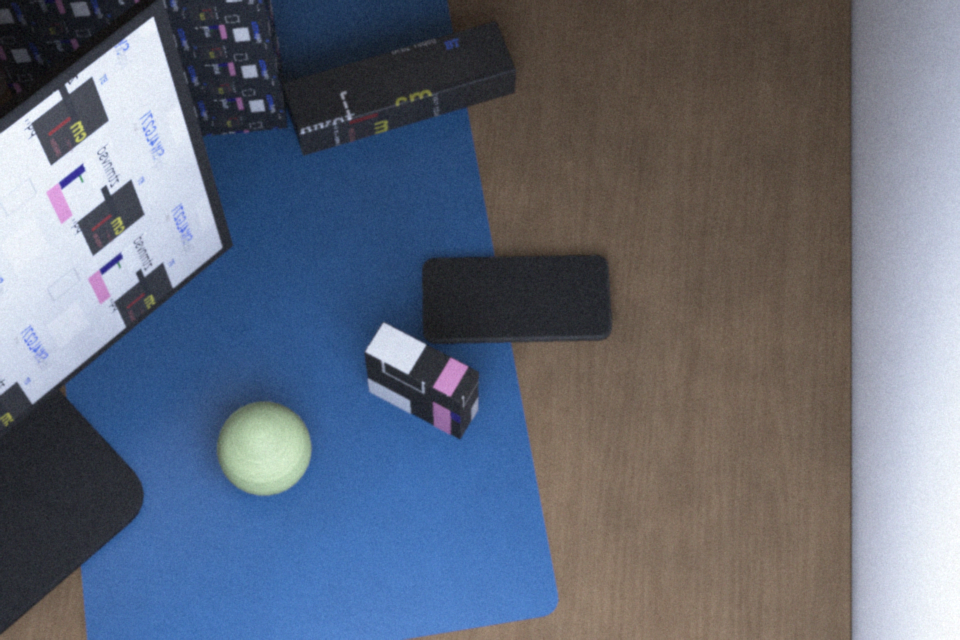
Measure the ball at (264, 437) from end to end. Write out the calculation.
Physical span ~ 6.5 cm
Opposite edges: (264, 402), (264, 495)
Span in the image = 495 - 402 = 93 px
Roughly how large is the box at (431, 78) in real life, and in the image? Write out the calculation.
Physical span ~ 17.7 cm
Opposite edges: (291, 119), (510, 56)
Span in the image = sqrt((510 - 291)**2 + (119 - 56)**2) = 228 px
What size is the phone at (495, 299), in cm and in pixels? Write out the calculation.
Physical span ~ 14.1 cm
Opposite edges: (422, 301), (610, 297)
Span in the image = sqrt((610 - 422)**2 + (301 - 297)**2) = 188 px
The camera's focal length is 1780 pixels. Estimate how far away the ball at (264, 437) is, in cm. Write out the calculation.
Depth = focal length * physical span / span in the image = 1780 * 6.5 / 93 = 124.4 cm
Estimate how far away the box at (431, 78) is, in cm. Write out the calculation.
Depth = focal length * physical span / span in the image = 1780 * 17.7 / 228 = 138.2 cm
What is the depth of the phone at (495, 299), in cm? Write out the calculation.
Depth = focal length * physical span / span in the image = 1780 * 14.1 / 188 = 133.5 cm
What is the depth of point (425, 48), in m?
1.388
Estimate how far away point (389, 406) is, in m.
1.315
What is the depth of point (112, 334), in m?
1.230
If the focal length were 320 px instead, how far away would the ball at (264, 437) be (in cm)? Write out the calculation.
Depth = focal length * physical span / span in the image = 320 * 6.5 / 93 = 22.4 cm
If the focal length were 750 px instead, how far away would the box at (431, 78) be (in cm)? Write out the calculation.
Depth = focal length * physical span / span in the image = 750 * 17.7 / 228 = 58.2 cm
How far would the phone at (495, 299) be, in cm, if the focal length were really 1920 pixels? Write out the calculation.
Depth = focal length * physical span / span in the image = 1920 * 14.1 / 188 = 144.0 cm
